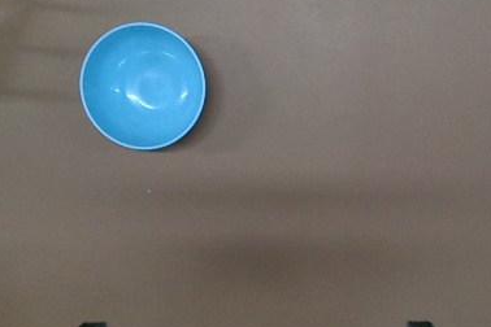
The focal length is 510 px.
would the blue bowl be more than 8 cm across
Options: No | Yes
Yes
